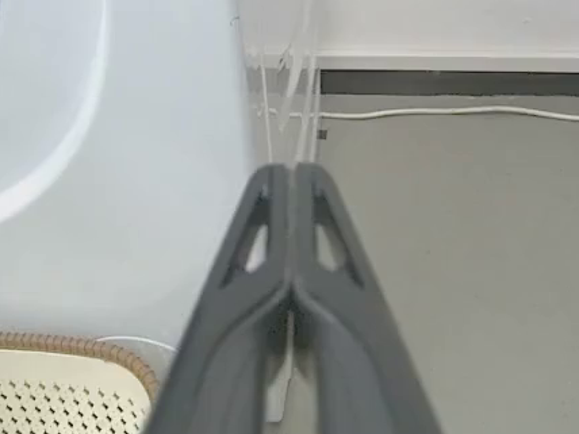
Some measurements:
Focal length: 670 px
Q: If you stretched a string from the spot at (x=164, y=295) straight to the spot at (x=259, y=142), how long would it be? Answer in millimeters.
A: 155 mm
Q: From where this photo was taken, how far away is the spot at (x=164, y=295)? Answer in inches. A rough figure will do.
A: 19 in
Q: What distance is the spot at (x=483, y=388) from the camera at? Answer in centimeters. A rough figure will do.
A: 64 cm
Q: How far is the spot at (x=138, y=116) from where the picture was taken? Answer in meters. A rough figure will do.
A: 0.37 m
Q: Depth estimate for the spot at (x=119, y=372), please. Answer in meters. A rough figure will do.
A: 0.51 m
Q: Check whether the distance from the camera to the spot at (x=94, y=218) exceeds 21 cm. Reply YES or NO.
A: YES
